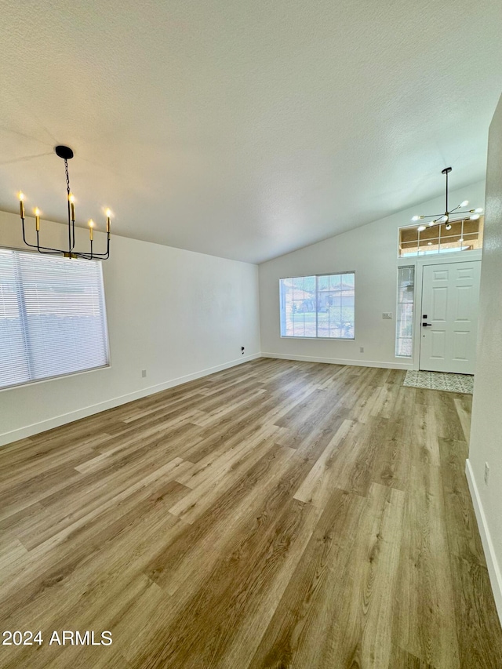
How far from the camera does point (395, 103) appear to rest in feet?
7.00

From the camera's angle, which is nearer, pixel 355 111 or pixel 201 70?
pixel 201 70

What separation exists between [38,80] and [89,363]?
2903 millimetres

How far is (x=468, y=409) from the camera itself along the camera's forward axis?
3.22 m

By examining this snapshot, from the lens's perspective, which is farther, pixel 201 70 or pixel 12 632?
pixel 201 70

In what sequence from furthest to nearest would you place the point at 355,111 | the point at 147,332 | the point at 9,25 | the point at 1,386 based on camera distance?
the point at 147,332 → the point at 1,386 → the point at 355,111 → the point at 9,25

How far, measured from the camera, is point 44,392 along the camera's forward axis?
3049 millimetres

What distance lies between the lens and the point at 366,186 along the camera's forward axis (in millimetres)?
3598

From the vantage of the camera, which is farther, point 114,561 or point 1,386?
point 1,386

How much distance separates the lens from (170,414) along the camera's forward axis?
340 centimetres

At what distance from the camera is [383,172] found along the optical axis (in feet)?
10.9

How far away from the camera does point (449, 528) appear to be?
157cm

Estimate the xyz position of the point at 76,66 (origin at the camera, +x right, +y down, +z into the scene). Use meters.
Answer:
(-1.00, -1.53, 1.46)

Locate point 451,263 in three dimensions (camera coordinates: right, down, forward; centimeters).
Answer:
(366, -129, 468)

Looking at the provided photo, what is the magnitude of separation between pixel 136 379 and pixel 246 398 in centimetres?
177

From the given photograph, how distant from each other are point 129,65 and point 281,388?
3.94m

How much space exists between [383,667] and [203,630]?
2.33ft

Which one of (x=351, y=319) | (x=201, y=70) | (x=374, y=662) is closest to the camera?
(x=374, y=662)

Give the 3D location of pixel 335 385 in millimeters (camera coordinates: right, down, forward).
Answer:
(1440, 870, 4375)

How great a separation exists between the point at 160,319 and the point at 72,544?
3213mm

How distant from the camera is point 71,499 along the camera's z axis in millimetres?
1938

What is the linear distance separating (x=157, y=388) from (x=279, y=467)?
2814 millimetres

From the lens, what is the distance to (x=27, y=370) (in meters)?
2.93
